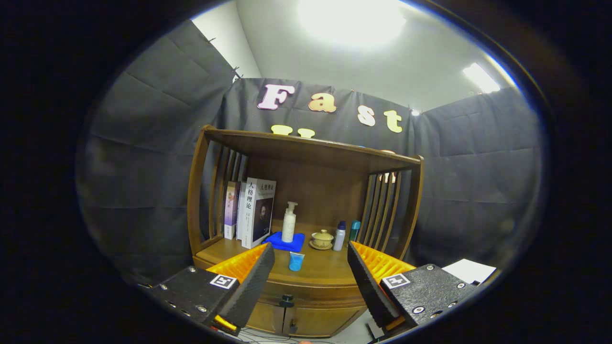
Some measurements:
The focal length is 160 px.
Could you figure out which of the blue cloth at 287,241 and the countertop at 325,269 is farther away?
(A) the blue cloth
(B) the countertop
A
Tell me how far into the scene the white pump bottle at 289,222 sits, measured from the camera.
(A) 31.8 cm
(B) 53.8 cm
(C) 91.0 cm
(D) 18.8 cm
B
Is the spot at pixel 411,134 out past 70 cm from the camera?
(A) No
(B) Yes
B
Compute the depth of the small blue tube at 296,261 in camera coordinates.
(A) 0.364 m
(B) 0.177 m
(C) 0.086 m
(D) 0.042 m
A
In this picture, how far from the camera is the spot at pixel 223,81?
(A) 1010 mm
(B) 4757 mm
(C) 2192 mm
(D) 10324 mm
A
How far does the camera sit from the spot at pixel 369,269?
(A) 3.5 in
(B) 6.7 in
A
